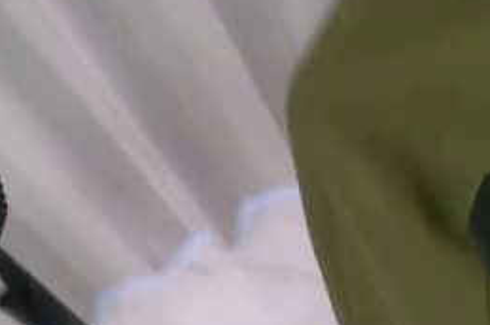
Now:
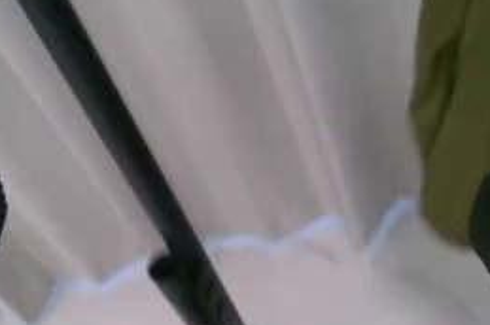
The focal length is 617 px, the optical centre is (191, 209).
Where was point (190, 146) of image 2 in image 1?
[56, 205]
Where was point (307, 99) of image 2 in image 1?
[141, 140]
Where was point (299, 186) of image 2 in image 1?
[162, 214]
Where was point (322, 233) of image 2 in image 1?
[195, 249]
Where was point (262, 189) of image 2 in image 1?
[130, 226]
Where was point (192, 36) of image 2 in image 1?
[27, 114]
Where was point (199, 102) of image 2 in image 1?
[51, 166]
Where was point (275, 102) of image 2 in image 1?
[117, 150]
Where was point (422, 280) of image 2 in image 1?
[283, 265]
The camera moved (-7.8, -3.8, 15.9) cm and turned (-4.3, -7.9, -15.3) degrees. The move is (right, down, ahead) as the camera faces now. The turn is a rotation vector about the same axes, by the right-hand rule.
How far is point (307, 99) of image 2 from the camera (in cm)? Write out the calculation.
Same point in image 1: (141, 140)
Lens distortion: small
Corrected for the turn = (141, 140) rotated by (4.3, 7.9, 15.3) degrees = (252, 94)
Shift in x = 252 - 307 = -55 px
Pixels from centre = 252 - 191 = 61 px
Depth = (focal length * move right - pixels from centre * move ahead) / shift = (617 * (-7.8) - 61 * 15.9) / (-55) = (-4812.6 - 969.9) / (-55) = -5782.5 / (-55) = 105.1 cm
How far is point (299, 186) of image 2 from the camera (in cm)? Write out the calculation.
Same point in image 1: (162, 214)
Lens distortion: small
Corrected for the turn = (162, 214) rotated by (4.3, 7.9, 15.3) degrees = (252, 172)
Shift in x = 252 - 299 = -47 px
Pixels from centre = 252 - 191 = 61 px
Depth = (focal length * move right - pixels from centre * move ahead) / shift = (617 * (-7.8) - 61 * 15.9) / (-47) = (-4812.6 - 969.9) / (-47) = -5782.5 / (-47) = 123.0 cm
